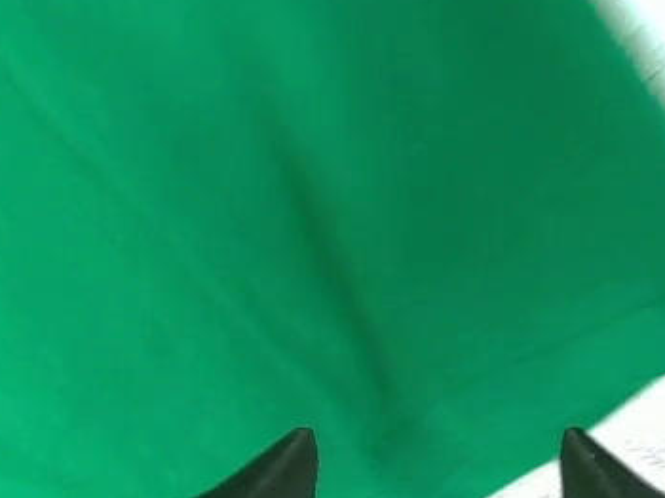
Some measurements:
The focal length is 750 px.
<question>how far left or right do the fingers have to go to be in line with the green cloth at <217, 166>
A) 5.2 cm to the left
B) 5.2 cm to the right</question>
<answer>A)</answer>
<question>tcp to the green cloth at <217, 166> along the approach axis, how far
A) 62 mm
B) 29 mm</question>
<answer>A)</answer>
